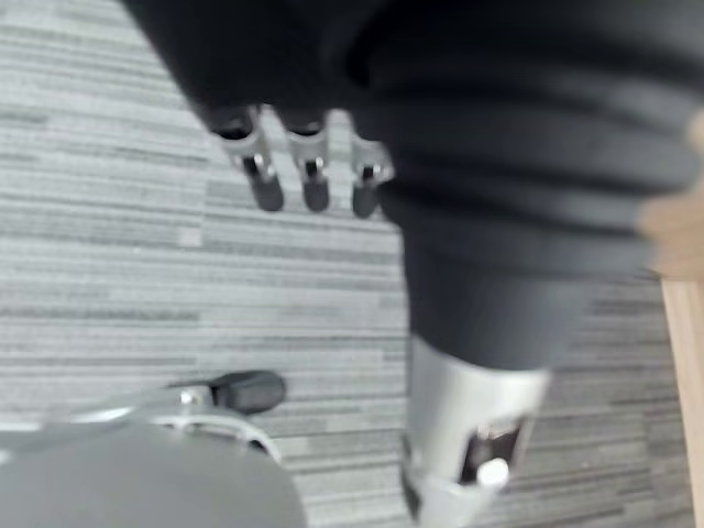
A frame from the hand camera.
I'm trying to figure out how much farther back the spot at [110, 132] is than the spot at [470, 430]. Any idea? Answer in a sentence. The camera's distance to the spot at [110, 132] is greater than its distance to the spot at [470, 430] by 53.0cm.
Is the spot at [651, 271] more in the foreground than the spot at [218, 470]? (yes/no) No.
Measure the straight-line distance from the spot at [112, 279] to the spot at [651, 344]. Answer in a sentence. The segment joining the spot at [112, 279] and the spot at [651, 344] has a length of 115.8cm.
